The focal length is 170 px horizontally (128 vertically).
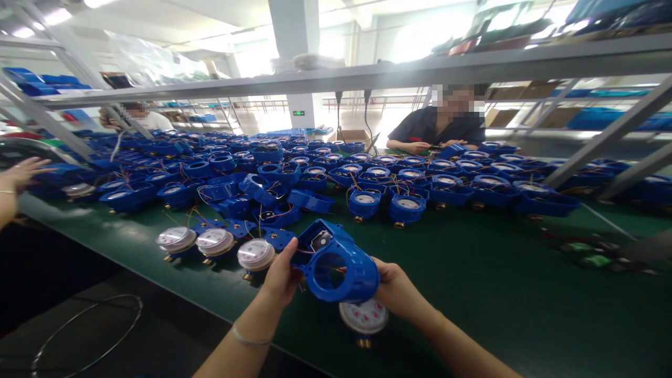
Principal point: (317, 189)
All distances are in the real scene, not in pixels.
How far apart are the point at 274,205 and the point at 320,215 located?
15.8cm

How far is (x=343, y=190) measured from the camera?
0.65 m

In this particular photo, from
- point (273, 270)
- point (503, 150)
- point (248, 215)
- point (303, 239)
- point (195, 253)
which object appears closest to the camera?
point (273, 270)

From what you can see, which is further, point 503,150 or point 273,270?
point 503,150

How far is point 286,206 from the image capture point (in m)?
0.54

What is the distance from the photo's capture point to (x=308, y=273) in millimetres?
242

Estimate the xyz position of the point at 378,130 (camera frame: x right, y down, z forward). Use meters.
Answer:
(2.694, -3.510, 7.493)

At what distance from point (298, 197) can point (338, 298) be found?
36.9 cm

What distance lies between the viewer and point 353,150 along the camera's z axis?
1.06 m

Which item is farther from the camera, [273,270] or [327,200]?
[327,200]

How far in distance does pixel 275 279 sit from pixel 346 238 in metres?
0.14

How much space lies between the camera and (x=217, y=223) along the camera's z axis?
493mm

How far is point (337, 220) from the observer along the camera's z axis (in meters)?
0.55

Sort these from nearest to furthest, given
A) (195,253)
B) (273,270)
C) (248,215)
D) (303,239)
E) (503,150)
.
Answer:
(273,270) → (303,239) → (195,253) → (248,215) → (503,150)

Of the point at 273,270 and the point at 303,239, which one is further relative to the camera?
the point at 303,239

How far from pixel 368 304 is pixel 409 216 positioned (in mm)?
288

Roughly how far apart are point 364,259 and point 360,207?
26.5 centimetres

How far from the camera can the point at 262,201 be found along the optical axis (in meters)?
0.52

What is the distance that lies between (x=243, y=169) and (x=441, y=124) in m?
1.14

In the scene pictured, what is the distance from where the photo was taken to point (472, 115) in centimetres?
80.9

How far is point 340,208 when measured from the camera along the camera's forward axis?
1.961 ft

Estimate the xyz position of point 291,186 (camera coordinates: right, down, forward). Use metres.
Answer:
(-0.093, -0.013, 0.597)

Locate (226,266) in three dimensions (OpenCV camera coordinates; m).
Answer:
(-0.233, 0.262, 0.428)
